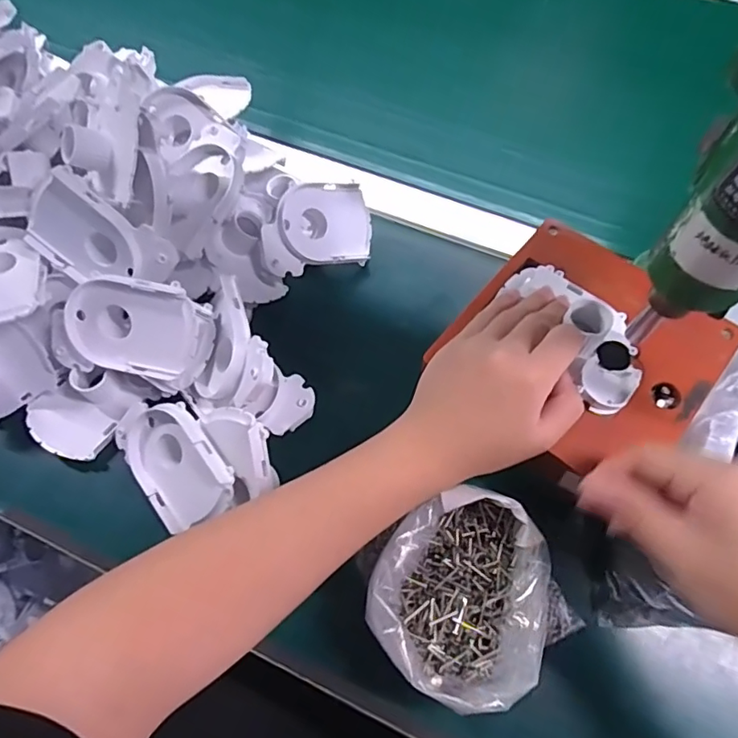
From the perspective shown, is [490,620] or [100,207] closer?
[490,620]

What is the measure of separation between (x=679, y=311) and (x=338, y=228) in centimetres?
26.3

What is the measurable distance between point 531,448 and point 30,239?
362 millimetres

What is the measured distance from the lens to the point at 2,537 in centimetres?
60.6

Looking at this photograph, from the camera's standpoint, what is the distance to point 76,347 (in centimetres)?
36.8

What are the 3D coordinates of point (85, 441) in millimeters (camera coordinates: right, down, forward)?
(-202, 52, 382)

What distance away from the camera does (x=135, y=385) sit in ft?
1.299

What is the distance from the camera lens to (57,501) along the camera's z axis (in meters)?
0.384

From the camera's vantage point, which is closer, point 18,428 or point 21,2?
point 18,428

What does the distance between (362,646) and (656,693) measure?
0.182 metres

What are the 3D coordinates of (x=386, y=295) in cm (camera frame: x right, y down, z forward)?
(1.5, -6.2, 45.4)

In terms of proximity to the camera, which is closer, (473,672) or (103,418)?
(473,672)

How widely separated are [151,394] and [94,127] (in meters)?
0.194

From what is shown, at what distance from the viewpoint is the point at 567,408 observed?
1.004ft

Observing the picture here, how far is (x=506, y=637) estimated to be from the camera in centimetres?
29.5

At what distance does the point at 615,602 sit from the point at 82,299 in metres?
0.400

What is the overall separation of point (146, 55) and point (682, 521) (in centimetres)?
54.3

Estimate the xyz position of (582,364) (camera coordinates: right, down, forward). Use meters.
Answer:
(0.132, -0.003, 0.331)

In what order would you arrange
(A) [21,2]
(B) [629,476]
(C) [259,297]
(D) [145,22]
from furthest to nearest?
(D) [145,22]
(A) [21,2]
(C) [259,297]
(B) [629,476]

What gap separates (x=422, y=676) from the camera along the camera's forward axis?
0.951 ft

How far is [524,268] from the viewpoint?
36.7 cm

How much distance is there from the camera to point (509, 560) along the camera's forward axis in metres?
0.321

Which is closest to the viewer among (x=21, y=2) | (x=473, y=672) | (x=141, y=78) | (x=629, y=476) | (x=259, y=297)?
(x=629, y=476)
